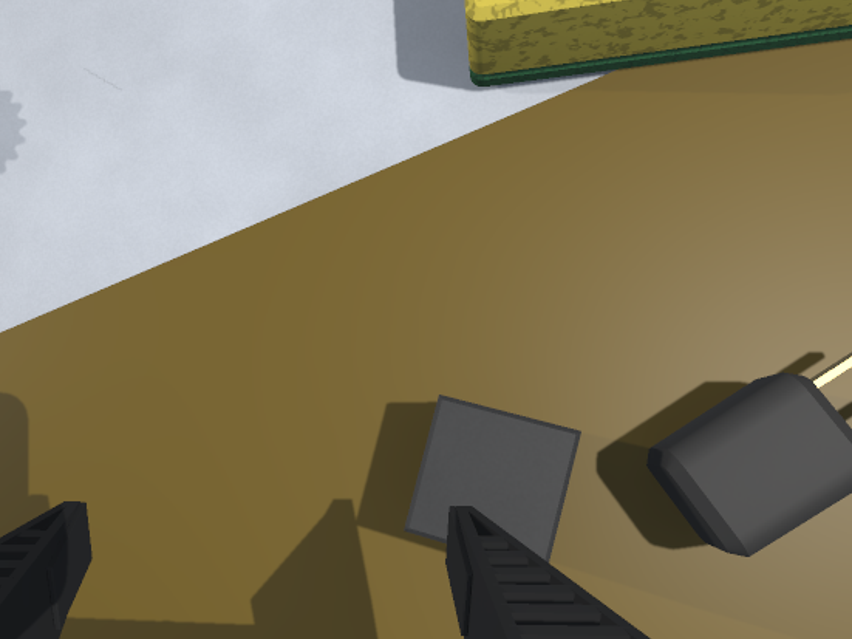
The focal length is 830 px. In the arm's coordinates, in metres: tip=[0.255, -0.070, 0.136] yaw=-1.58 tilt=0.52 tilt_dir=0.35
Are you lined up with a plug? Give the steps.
Plug: pixel (767, 458)
Going straight down, the gripper lands at: (334, 507)
Gap right in the picture ≈ 0.087 m
Gap up in the picture ≈ 0.013 m
Picture right, in the arm's axes = (cos(yaw), sin(yaw)) = (cos(-1.58), sin(-1.58)) = (-0.009, -1.000)
Picture up, in the arm's axes = (-sin(yaw), cos(yaw)) = (1.000, -0.009)
Move = gap right · picture right + gap up · picture up = 0.087 · (-0.009, -1.000) + 0.013 · (1.000, -0.009) = (0.012, -0.087) m
New position = tip + move = (0.255, -0.070) + (0.012, -0.087) = (0.267, -0.157) m
Distance to move = √(0.012² + (-0.087)²) = 0.088 m
Lined up (within 0.02 m)? 0.088 ≥ 0.02, so no
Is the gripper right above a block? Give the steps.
Block: pixel (494, 472)
Going straight down, the gripper lands at: (334, 507)
Gap right in the picture ≈ 0.038 m
Gap up in the picture ≈ 0.010 m
Picture right, in the arm's axes = (cos(yaw), sin(yaw)) = (cos(-1.58), sin(-1.58)) = (-0.009, -1.000)
Picture up, in the arm's axes = (-sin(yaw), cos(yaw)) = (1.000, -0.009)
Move = gap right · picture right + gap up · picture up = 0.038 · (-0.009, -1.000) + 0.010 · (1.000, -0.009) = (0.010, -0.038) m
New position = tip + move = (0.255, -0.070) + (0.010, -0.038) = (0.265, -0.108) m
Distance to move = √(0.010² + (-0.038)²) = 0.039 m
Lined up (within 0.02 m)? 0.039 ≥ 0.02, so no
